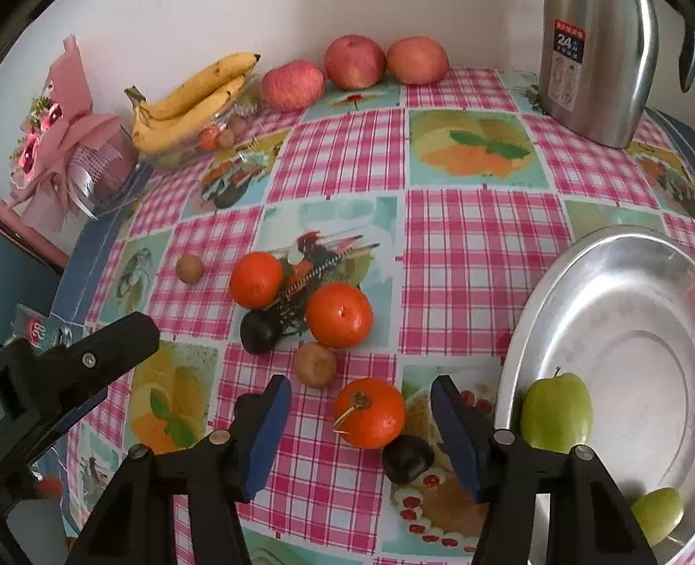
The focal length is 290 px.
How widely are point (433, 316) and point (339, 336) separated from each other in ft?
0.186

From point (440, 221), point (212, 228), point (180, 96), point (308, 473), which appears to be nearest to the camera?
point (308, 473)

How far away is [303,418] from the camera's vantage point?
0.157 meters

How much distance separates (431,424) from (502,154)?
0.213 m

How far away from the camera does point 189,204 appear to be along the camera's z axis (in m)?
0.289

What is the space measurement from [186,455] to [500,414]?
0.392 ft

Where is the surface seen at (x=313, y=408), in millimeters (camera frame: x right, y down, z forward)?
(-20, 74, 159)

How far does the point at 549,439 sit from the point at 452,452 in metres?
0.058

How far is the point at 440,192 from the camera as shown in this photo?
201 mm

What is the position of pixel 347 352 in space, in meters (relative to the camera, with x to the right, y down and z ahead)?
(0.000, 0.041, 0.168)

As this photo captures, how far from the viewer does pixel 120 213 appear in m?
0.374

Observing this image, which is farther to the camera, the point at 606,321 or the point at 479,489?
the point at 606,321

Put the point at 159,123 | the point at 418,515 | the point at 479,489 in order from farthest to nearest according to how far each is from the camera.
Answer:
the point at 159,123
the point at 418,515
the point at 479,489

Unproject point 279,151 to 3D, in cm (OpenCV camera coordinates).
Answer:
(-7.2, -13.8, 27.9)

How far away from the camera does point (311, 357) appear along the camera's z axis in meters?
0.150

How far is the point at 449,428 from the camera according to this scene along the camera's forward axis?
84 mm

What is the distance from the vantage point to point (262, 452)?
7.4cm

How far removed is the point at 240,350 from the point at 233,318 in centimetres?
2.7

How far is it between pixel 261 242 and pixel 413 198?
4.86 inches

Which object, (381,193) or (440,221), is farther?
(381,193)

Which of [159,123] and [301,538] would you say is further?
[159,123]

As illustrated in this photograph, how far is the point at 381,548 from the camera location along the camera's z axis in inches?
4.30

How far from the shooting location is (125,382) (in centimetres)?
21.2
